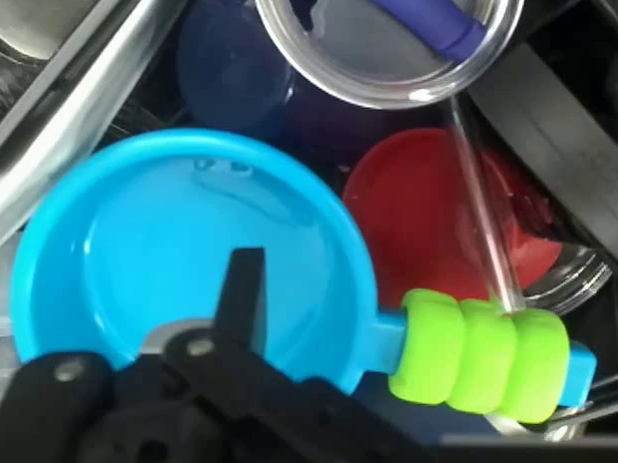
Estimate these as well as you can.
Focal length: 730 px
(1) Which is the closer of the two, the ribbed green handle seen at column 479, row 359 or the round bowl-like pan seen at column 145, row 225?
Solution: The ribbed green handle.
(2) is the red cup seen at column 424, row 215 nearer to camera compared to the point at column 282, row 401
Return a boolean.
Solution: False
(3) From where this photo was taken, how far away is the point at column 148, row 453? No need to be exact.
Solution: 12 centimeters.
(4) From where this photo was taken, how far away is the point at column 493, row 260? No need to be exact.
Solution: 23 centimeters.
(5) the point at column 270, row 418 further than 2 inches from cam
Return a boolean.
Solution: True
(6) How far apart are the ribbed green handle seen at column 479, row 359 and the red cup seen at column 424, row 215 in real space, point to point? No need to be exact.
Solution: 8 centimeters.
